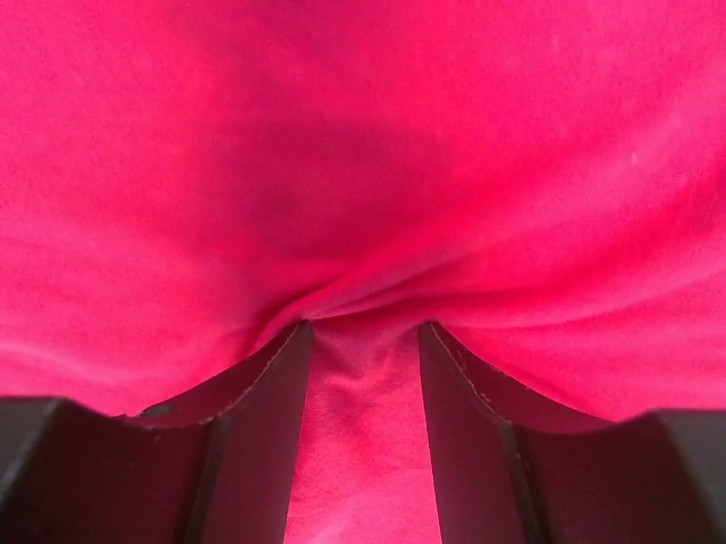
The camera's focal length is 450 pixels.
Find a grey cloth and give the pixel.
no grey cloth in this image
Give the pixel coordinates of the cloth.
(363, 149)
